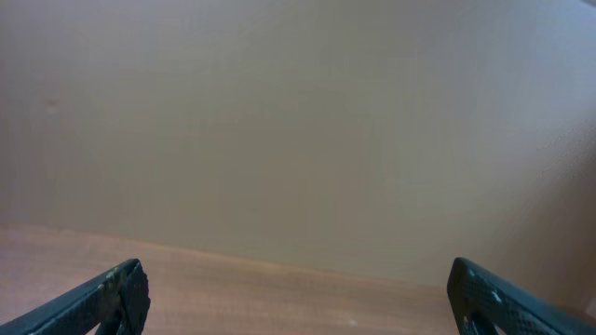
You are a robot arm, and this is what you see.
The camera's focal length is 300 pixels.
| more remote of the point at 429,58 and the point at 381,284 | point at 381,284 |
| range the point at 263,102 to the point at 429,58 (meters) | 0.343 |
| farther one between the point at 392,162 and the point at 551,234 | point at 551,234 |
| distance from camera to the point at 23,213 (meters) | 0.583 |
